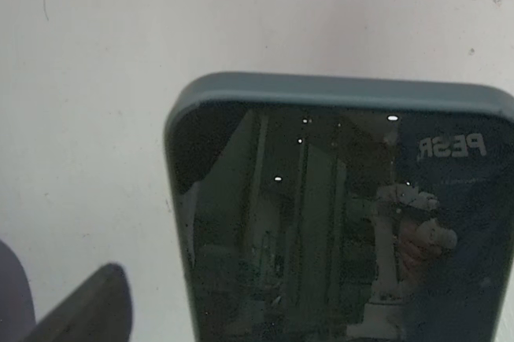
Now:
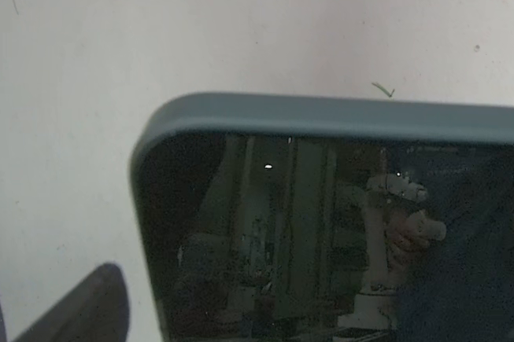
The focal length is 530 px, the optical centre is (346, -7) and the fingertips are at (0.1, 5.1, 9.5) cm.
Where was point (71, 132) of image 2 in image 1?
[95, 129]
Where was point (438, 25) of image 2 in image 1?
[434, 30]
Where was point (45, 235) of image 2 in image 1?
[71, 225]
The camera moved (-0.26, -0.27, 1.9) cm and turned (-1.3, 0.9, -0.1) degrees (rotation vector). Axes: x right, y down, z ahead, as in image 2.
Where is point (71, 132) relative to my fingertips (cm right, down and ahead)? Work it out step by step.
Match in image 1: (95, 129)
Lens distortion: small
Without the rotation = (95, 129) rotated by (1.3, -0.9, 0.1) degrees = (86, 117)
Disparity in x = 86 - 71 = 15 px
Pixels from centre = 86 - 346 = -260 px
Depth = (focal length * move right - pixels from centre * move ahead) / disparity = (530 * (-0.26) - (-260) * 1.9) / 15 = (-137.8 - (-494)) / 15 = 356.2 / 15 = 23.7 cm
Right of the camera ~ -12.4 cm
Down from the camera ~ 5.8 cm
From the fingertips = (right, down, depth) - fingertips = (-12.4, 5.8, 23.7) - (0.1, 5.1, 9.5) = (-12.5, 0.7, 14.2) cm
Between the fingers? no
